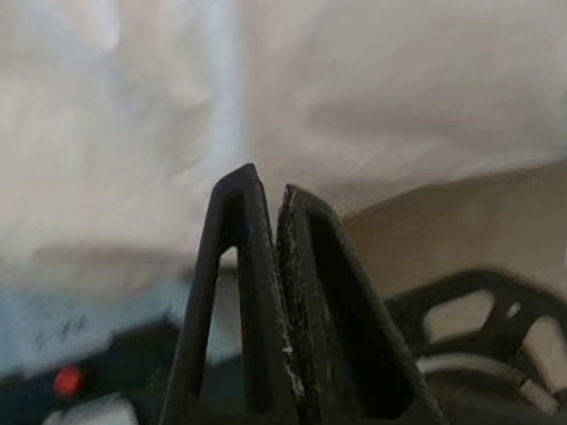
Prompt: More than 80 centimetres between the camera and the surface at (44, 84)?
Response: no

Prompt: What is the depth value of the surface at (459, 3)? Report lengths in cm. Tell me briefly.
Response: 36.8 centimetres from the camera.

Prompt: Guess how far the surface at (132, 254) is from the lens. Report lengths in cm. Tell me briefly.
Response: 42.3 centimetres.

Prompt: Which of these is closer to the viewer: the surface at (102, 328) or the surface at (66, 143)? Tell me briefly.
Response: The surface at (66, 143) is in front.

